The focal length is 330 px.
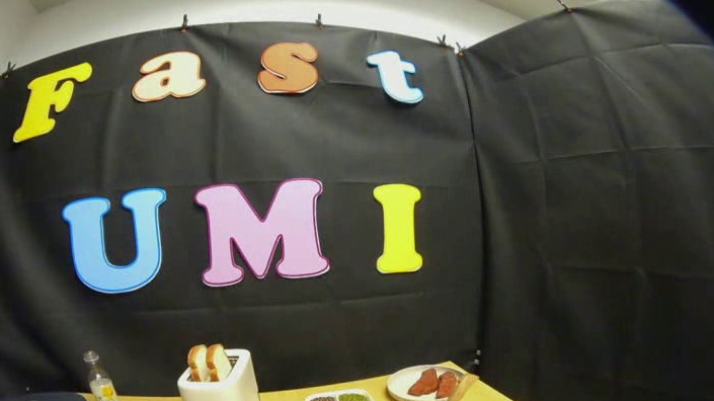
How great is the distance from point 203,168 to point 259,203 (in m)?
0.198

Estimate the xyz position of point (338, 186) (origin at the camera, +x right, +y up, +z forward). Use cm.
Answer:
(-5.4, 4.8, 98.3)

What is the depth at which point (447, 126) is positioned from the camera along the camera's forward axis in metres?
1.252

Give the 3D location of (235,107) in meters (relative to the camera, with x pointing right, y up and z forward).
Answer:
(-0.349, 0.332, 0.899)

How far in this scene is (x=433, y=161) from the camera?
1165 millimetres

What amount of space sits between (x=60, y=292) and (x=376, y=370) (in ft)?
3.337

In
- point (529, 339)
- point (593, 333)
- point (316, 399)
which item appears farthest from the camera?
point (529, 339)

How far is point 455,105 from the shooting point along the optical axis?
4.316 ft

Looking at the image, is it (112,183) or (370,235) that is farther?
(370,235)

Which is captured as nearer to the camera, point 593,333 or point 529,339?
point 593,333

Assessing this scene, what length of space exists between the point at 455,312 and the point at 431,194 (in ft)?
1.572

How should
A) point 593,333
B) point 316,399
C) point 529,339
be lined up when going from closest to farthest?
point 316,399, point 593,333, point 529,339

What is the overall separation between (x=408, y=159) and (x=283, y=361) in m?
0.843

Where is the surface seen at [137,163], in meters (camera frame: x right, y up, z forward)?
(-0.599, 0.152, 0.758)

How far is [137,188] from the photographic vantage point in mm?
745

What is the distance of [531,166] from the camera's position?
104.3cm

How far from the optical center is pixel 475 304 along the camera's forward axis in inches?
43.80

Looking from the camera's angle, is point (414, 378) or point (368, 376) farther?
point (368, 376)

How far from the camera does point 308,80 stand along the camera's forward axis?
1.036 m

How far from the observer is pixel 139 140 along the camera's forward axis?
2.529ft

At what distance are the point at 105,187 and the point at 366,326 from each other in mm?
905

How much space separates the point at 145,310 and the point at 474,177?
4.066 feet

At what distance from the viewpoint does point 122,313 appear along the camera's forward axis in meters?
0.654
